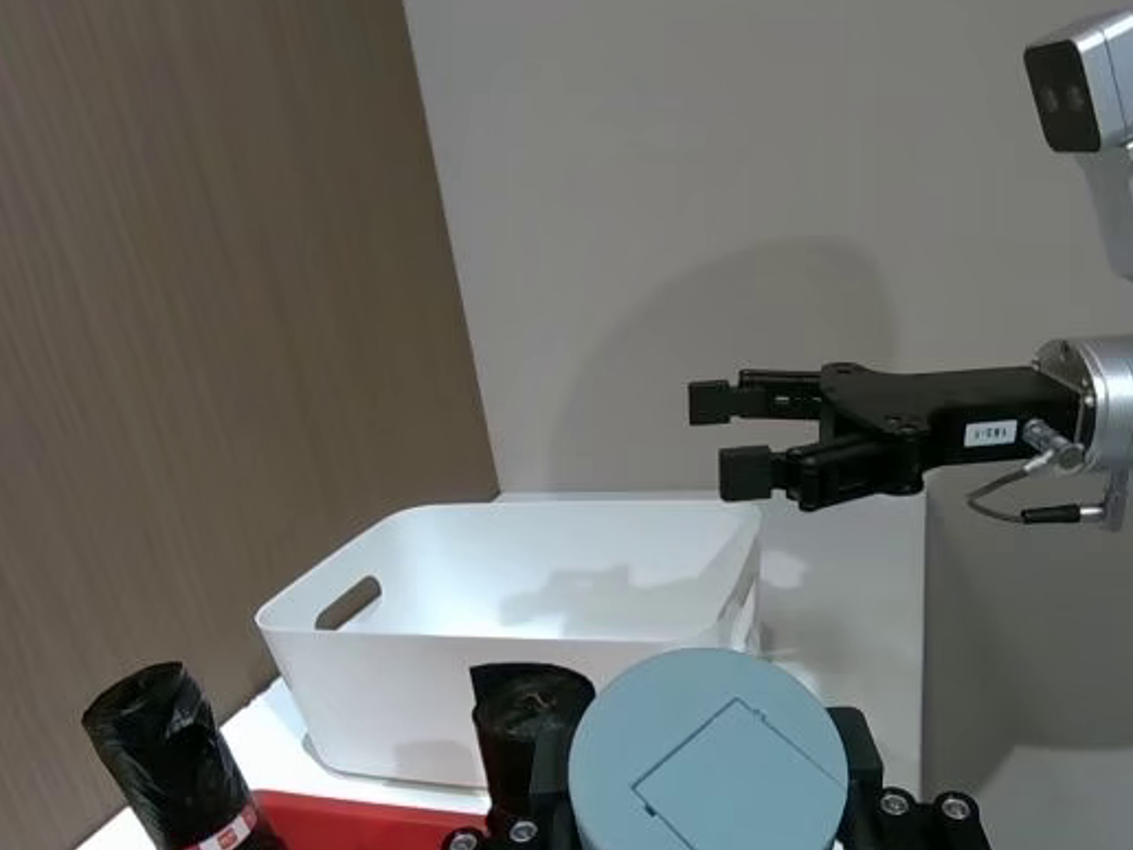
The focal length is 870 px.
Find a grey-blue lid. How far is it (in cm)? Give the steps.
Location: (710, 767)
Edge pixels: (572, 799), (846, 780)
Size in the image = √((846 - 572)² + (799 - 780)²) = 275 px
Actual size ≈ 4.9 cm
Distance from the camera = focal length · actual size / size in the image = 870 · 4.9 / 275 = 15.5 cm
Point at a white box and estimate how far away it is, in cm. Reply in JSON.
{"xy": [591, 589], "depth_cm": 67.7}
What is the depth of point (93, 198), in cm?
54.2
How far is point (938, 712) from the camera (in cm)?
102.1
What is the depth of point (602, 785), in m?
0.156
